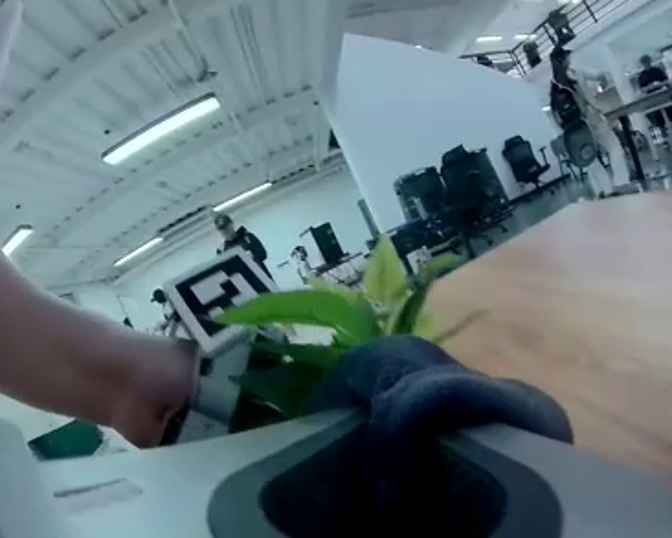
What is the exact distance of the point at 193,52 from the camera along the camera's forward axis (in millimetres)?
1965

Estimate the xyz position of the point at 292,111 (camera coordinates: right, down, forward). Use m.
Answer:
(-0.629, -2.065, 3.443)

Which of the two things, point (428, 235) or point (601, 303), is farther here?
point (428, 235)

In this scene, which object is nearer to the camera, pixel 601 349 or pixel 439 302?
pixel 601 349

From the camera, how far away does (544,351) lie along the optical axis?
0.812 ft

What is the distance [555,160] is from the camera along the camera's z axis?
3729 mm

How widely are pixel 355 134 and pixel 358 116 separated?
0.277 metres

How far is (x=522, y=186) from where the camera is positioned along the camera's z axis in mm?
3881

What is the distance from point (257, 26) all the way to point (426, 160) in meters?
2.582

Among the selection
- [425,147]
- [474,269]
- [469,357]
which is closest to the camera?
[469,357]

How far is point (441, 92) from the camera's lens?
11.976 feet

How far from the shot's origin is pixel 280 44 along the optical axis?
2.336 meters

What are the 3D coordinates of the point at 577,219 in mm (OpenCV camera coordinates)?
(643, -140, 566)

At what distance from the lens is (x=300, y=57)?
2.647m

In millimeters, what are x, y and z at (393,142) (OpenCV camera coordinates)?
(716, -1685, 3426)

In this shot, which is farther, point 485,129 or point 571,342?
point 485,129

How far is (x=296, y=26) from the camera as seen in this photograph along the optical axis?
214.2 centimetres

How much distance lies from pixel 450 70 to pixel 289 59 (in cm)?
281.1

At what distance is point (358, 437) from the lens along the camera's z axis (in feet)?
0.296

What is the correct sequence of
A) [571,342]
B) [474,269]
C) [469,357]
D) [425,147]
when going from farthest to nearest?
[425,147] > [474,269] > [469,357] > [571,342]

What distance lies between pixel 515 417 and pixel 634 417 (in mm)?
171

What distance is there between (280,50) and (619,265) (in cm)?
321.8

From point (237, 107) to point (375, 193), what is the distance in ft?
6.581
